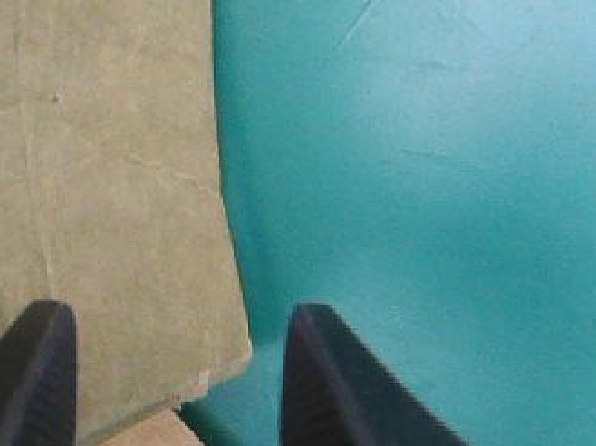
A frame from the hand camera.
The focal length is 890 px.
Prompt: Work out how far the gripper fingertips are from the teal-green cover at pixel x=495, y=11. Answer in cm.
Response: Distance is 13.0 cm.

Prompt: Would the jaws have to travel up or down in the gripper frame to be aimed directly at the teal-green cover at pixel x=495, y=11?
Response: It's up in the gripper's frame.

